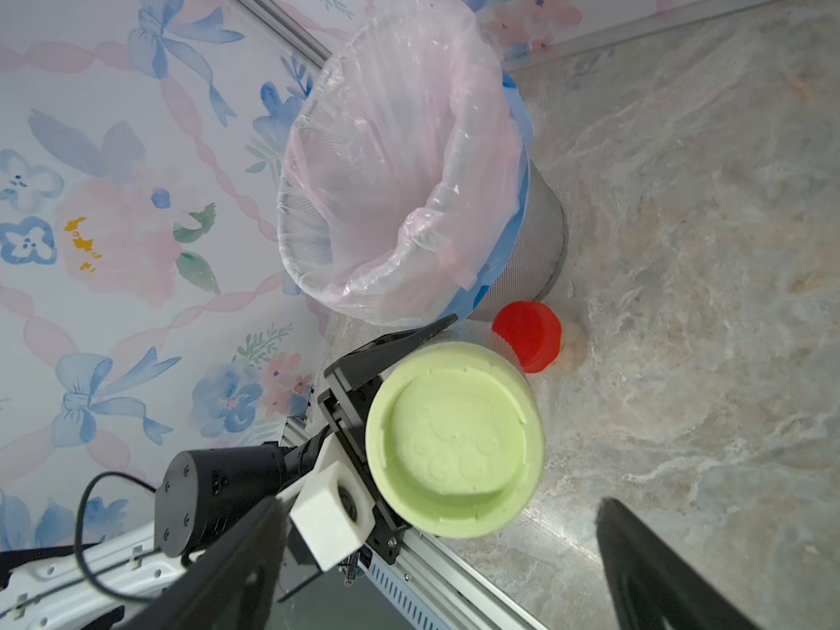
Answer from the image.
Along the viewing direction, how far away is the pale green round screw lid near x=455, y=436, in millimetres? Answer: 154 millimetres
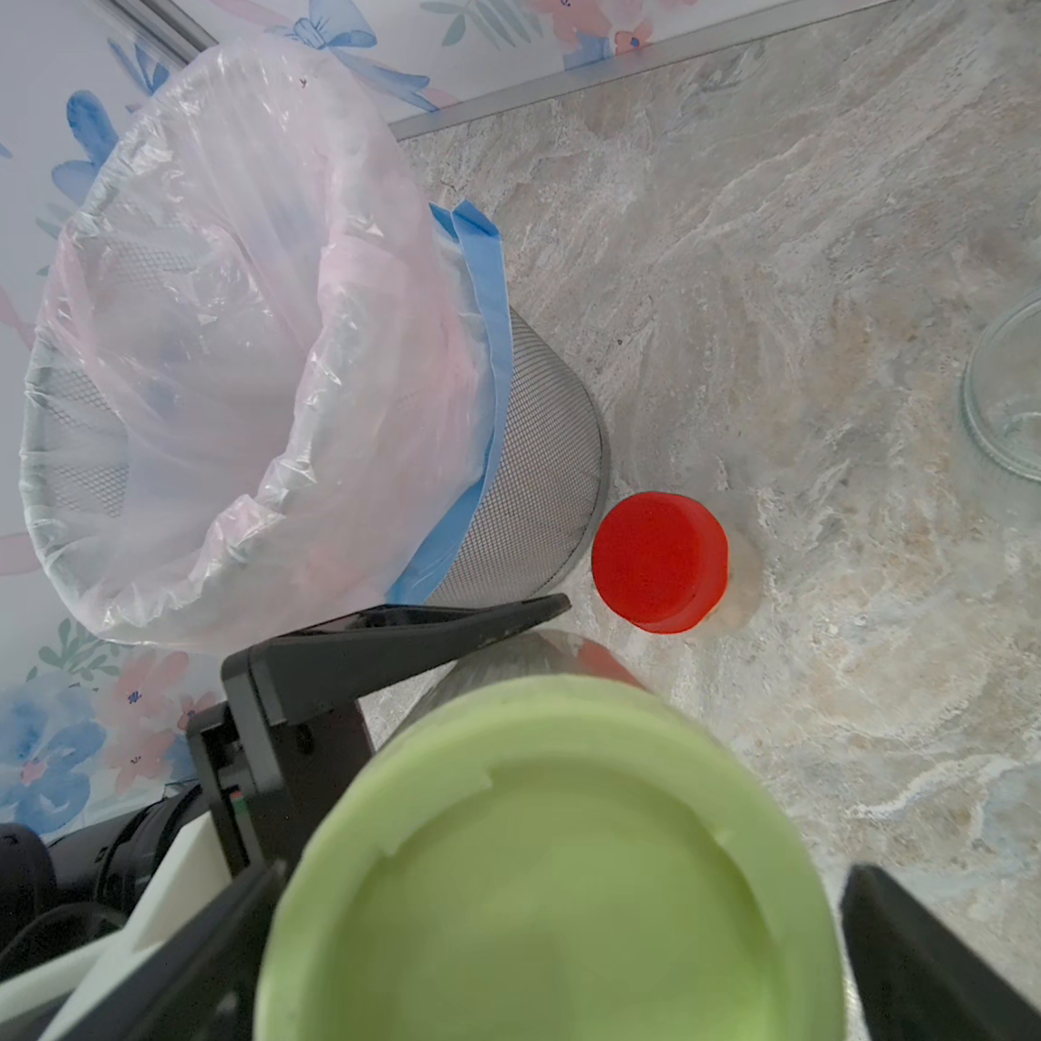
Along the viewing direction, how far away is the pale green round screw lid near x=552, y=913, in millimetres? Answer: 82 millimetres
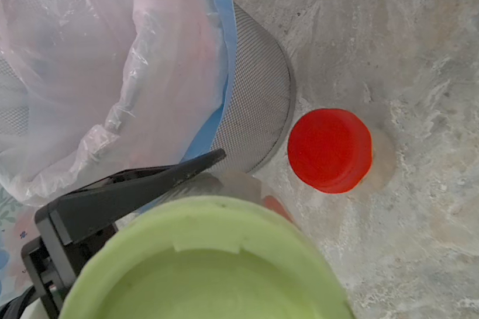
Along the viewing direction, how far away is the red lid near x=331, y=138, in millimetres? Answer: 340 millimetres
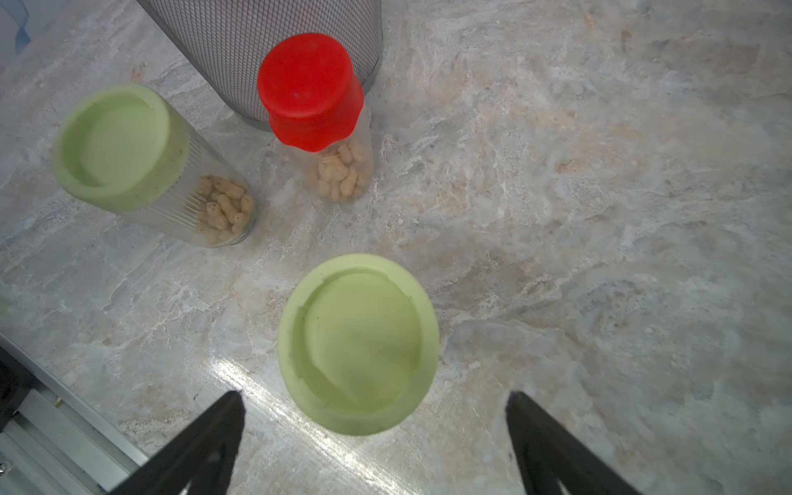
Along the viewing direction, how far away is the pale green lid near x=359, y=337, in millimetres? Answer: 141 millimetres
